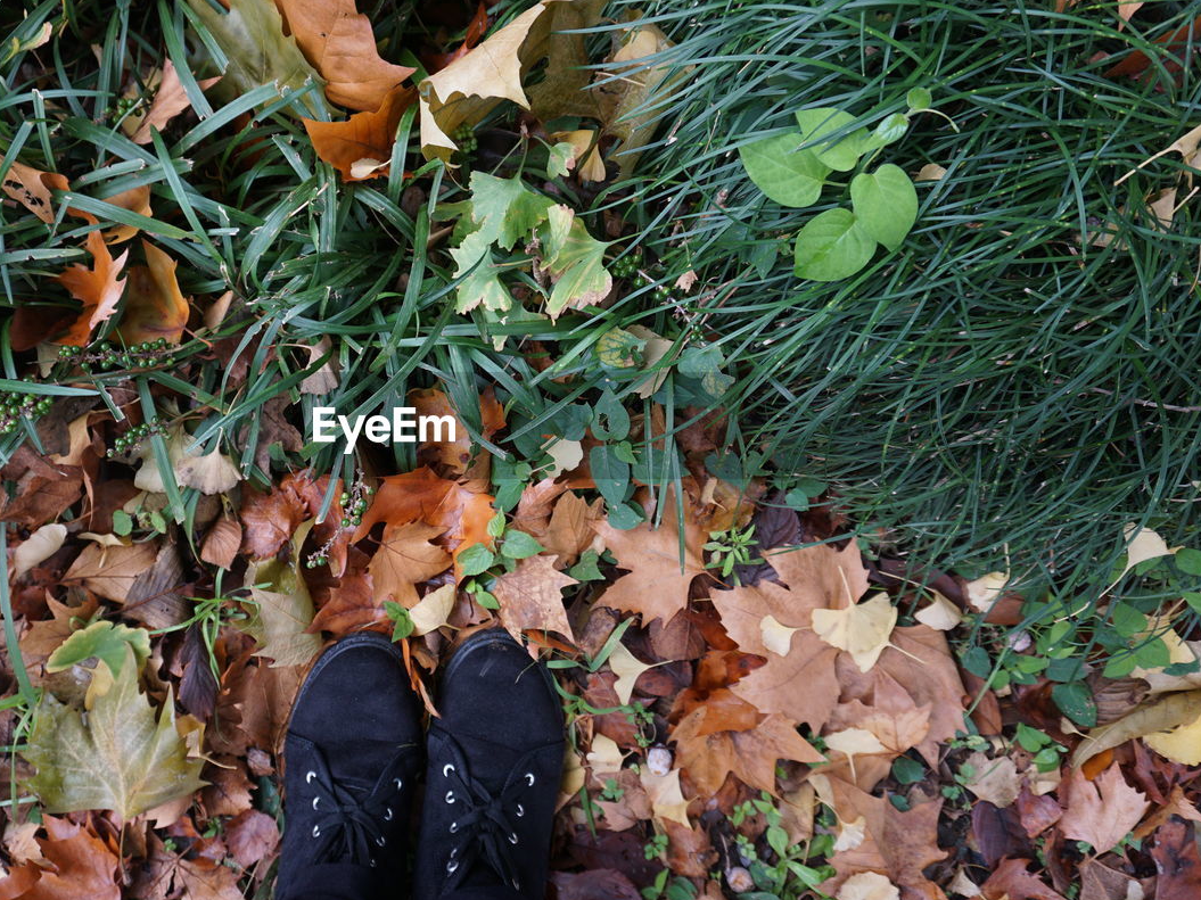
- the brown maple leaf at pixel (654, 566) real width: 9cm
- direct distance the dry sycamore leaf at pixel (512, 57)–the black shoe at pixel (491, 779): 52cm
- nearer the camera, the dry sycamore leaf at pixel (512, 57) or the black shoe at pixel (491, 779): the dry sycamore leaf
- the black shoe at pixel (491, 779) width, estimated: 10cm
